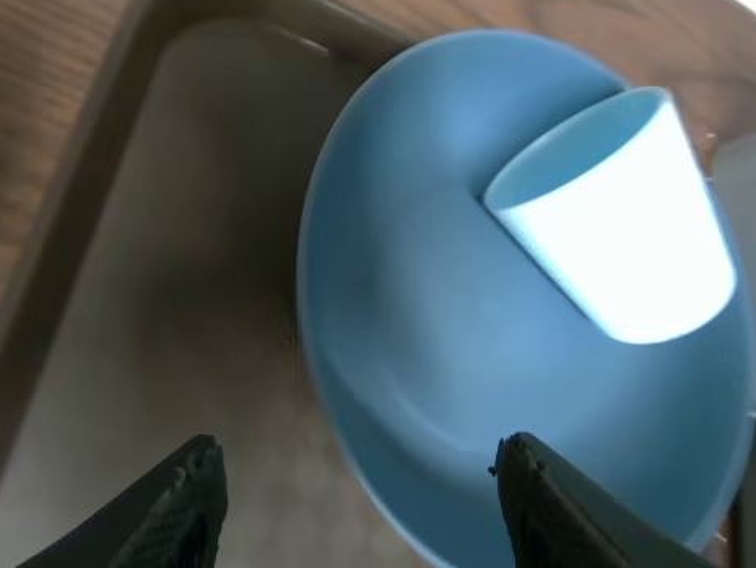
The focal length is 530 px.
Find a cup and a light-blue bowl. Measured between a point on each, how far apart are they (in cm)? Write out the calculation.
Cup: at (599, 199), depth ≈ 19.3 cm
Light-blue bowl: at (460, 358), depth ≈ 22.1 cm
Gap in the image plane ≈ 7.7 cm
Depth gap = 22.1 - 19.3 = 2.8 cm
Total distance = √(gap in the image plane² + depth gap²) = √(7.7² + 2.8²) = 8.2 cm
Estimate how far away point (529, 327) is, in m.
0.237
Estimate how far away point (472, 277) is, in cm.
23.1
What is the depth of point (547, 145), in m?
0.230
